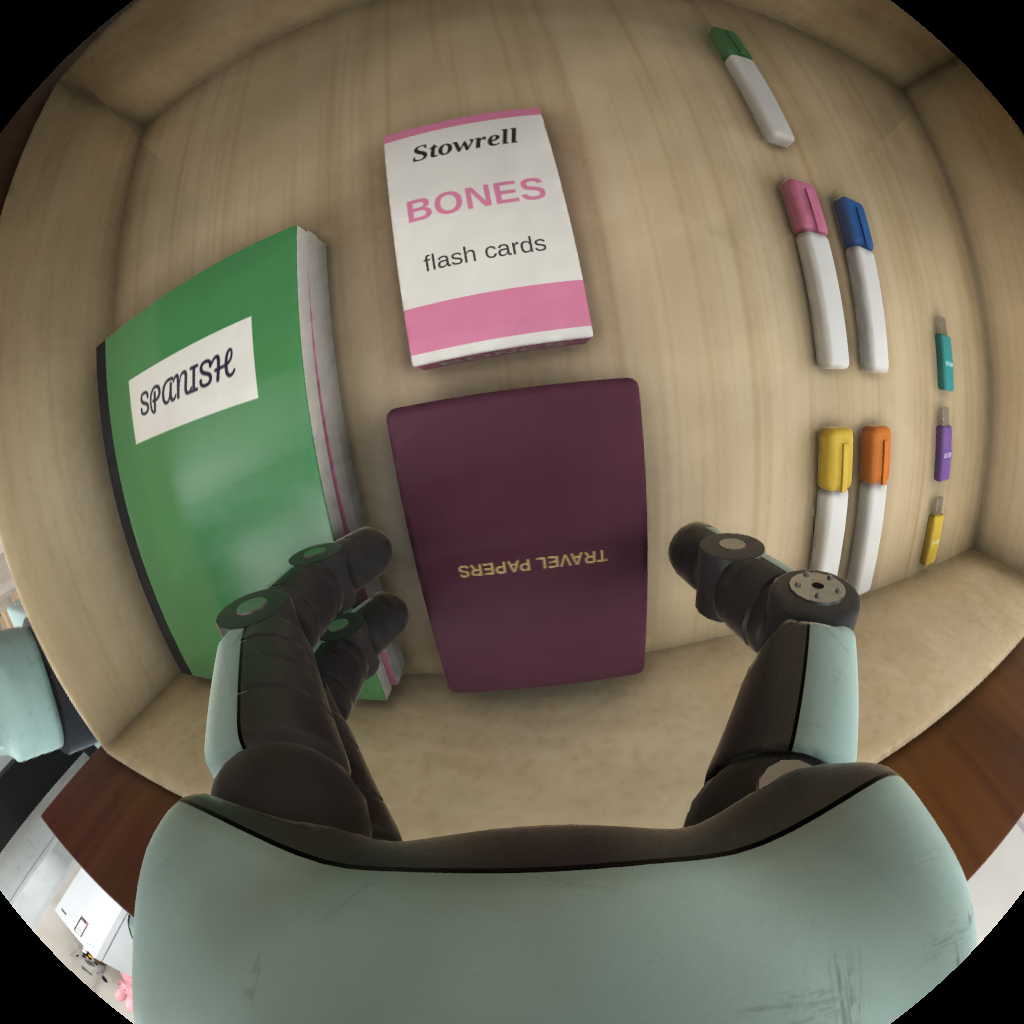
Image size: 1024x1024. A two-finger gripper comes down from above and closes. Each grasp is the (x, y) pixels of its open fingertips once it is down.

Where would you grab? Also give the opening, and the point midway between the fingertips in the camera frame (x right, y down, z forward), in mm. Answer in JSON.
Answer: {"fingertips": [[922, 462], [955, 451]], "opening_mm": 65, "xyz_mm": [334, -43, 161]}

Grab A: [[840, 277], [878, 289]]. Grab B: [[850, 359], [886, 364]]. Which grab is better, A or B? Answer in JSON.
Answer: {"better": "A", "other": "off_balance"}

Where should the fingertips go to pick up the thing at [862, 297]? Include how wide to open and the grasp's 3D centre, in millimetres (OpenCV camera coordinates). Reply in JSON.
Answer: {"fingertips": [[832, 272], [885, 298]], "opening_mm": 55, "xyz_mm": [213, -138, 135]}

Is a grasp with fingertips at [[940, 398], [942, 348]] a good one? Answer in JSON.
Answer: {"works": false, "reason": "finger_hits_object"}

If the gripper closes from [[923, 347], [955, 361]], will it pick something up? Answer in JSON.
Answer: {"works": true}

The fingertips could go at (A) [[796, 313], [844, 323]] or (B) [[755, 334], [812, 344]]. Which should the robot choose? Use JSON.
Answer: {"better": "A", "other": "misses"}

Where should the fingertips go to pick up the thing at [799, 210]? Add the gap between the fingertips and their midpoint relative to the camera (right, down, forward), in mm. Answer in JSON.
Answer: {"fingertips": [[779, 248], [837, 257]], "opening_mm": 50, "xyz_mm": [168, -146, 133]}

